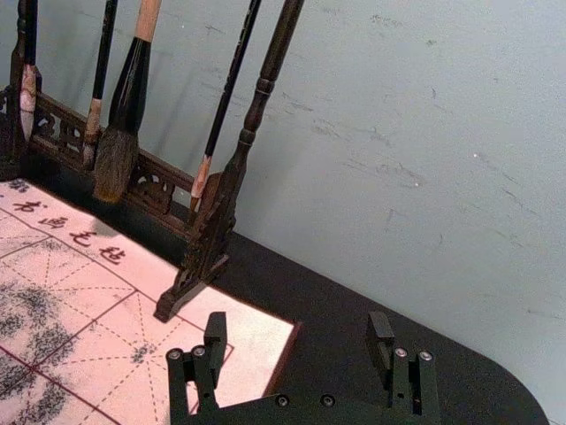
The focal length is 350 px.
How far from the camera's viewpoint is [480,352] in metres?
0.418

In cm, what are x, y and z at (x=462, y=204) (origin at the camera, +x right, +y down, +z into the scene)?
(19.5, -0.8, 37.3)

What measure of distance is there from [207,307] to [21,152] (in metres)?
0.266

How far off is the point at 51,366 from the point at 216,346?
15.7cm

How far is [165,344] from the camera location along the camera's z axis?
0.273m

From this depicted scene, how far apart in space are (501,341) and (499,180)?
0.647ft

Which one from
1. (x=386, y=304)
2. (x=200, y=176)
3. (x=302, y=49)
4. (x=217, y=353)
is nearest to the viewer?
(x=217, y=353)

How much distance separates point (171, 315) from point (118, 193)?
119 mm

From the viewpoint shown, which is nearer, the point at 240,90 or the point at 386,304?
the point at 240,90

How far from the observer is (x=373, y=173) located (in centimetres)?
38.9

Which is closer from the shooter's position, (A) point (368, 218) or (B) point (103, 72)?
(B) point (103, 72)

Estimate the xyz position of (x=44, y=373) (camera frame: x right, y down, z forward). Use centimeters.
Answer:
(-15.2, 10.3, 22.3)

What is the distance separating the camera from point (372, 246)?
415 millimetres

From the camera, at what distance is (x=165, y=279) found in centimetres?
33.4

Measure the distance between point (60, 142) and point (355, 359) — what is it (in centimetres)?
36.2

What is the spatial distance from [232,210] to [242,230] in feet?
0.500

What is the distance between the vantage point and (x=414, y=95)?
352 millimetres

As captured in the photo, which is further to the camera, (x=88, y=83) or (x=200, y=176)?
(x=88, y=83)

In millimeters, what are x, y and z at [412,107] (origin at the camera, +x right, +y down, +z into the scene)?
(135, -108, 356)

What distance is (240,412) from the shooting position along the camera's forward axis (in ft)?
0.318

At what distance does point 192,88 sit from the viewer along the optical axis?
41.6 cm

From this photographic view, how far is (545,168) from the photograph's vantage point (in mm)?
340

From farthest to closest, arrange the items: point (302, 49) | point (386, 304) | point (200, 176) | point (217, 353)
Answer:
point (386, 304)
point (302, 49)
point (200, 176)
point (217, 353)
